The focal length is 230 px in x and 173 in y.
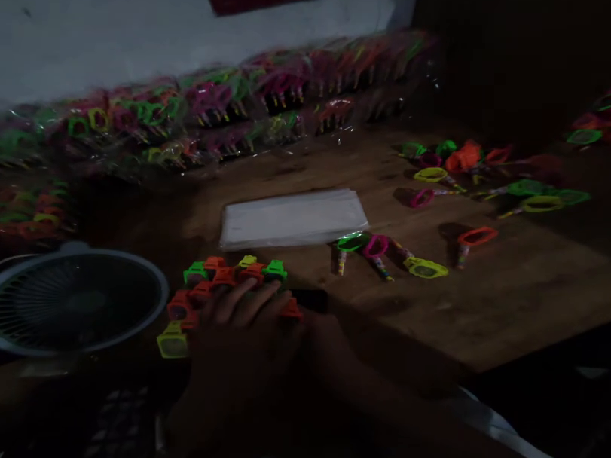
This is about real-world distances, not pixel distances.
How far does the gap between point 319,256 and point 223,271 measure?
0.585ft

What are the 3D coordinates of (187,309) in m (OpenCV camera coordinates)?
(-0.140, 0.127, 0.272)

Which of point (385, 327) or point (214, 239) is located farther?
point (214, 239)

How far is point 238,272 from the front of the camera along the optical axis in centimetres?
30.4

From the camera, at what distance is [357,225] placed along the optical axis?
43.9 centimetres

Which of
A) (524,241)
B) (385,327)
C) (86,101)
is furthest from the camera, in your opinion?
(86,101)

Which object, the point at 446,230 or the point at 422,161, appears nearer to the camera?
the point at 446,230

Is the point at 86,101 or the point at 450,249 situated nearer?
the point at 450,249

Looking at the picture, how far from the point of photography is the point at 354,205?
471 mm

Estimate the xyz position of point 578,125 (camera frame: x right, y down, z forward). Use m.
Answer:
(0.582, -0.293, 0.523)

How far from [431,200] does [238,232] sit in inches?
15.15

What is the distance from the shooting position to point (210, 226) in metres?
0.49

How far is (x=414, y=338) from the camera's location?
315 millimetres

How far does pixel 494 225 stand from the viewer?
16.69 inches

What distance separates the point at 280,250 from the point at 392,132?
1.762 feet

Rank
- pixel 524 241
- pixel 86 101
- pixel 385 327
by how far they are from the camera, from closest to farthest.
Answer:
1. pixel 385 327
2. pixel 524 241
3. pixel 86 101

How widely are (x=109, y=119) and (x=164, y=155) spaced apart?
0.13 meters

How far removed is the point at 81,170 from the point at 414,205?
0.73 meters

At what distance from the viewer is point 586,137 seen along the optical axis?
522 mm

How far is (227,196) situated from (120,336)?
390 mm

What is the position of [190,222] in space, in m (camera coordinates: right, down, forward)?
(-0.255, -0.019, 0.510)

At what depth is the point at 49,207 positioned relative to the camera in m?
0.43

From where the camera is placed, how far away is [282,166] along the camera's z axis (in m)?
0.61
